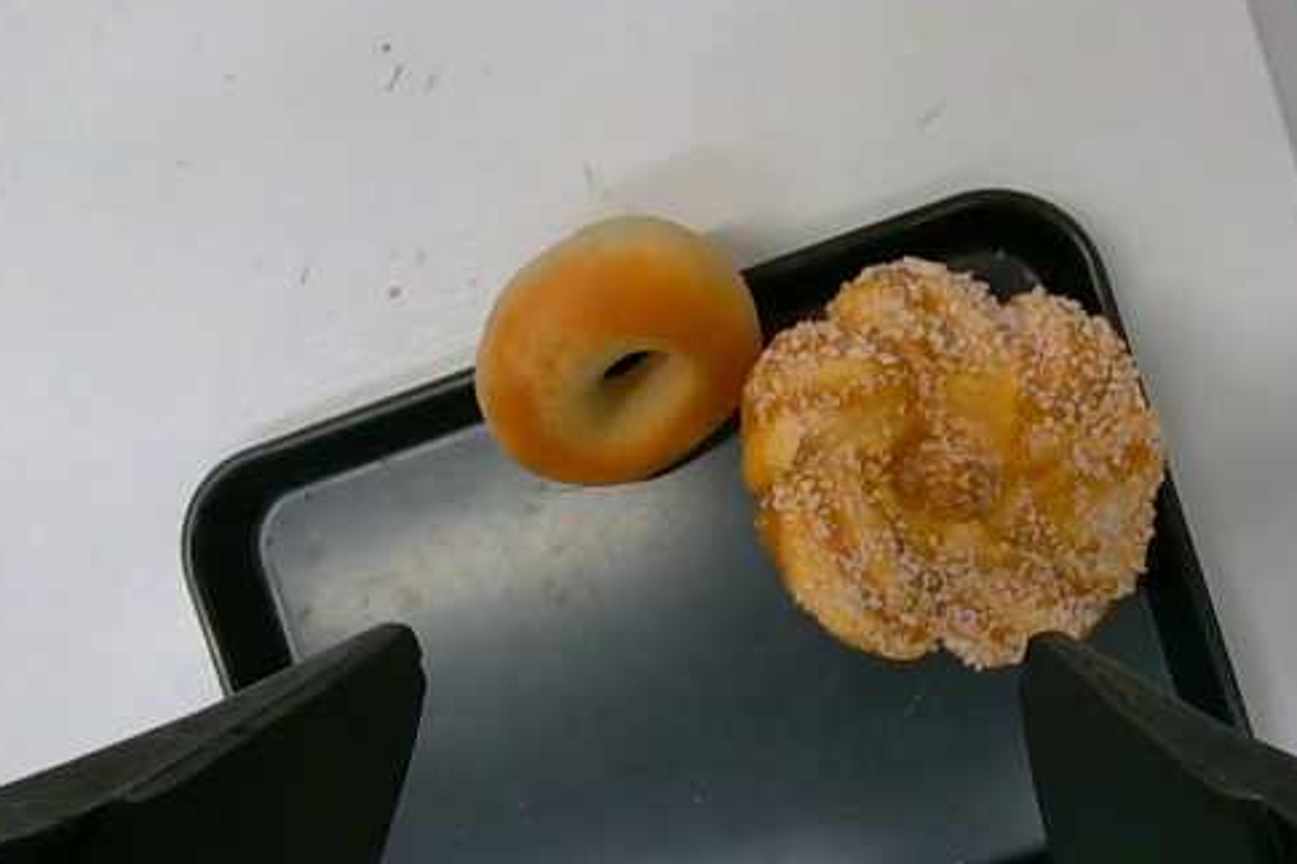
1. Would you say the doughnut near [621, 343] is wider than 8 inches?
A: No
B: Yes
A
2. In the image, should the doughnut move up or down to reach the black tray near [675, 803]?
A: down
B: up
A
